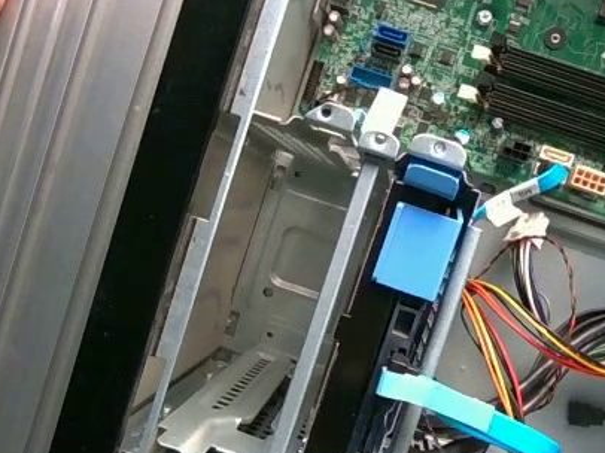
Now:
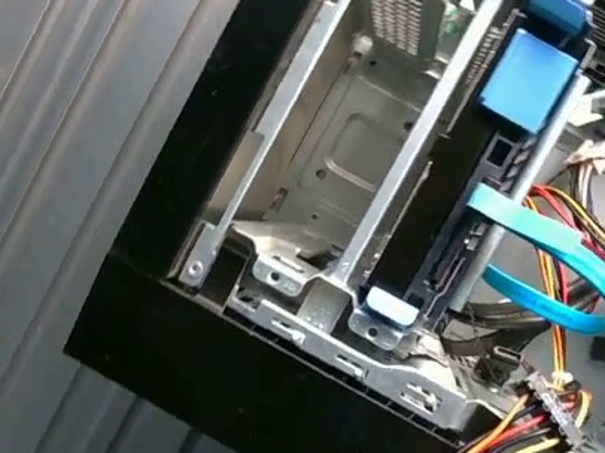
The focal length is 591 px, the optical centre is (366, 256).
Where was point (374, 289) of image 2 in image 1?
out of view
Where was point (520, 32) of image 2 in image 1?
[400, 205]
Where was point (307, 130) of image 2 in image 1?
[245, 254]
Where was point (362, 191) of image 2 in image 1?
[312, 301]
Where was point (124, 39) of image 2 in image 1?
[53, 191]
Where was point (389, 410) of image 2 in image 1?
out of view
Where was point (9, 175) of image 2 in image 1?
out of view
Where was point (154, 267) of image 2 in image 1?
out of view
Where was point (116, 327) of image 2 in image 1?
out of view
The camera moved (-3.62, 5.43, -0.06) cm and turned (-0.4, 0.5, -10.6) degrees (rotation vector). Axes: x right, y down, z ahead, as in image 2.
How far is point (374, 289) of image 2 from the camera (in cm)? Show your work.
Match in image 1: out of view, so can't triangulate
Depth by eye ≈ 18.5 cm
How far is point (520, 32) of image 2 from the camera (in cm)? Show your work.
Match in image 1: (400, 205)
Lens distortion: small
With the camera's turn undone = (400, 205) rotated by (0.4, -0.5, 10.6) degrees = (404, 208)
Parallax in y = 208 − 32 = 176 px
Pixels from centre = 208 − 256 = -48 px
Depth = (focal length × move down − pixels from centre × move ahead) / parallax = (591 × 5.43 − (-48) × (-0.06)) / 176 = (3209.13 − 2.88) / 176 = 3206.25 / 176 = 18.2 cm
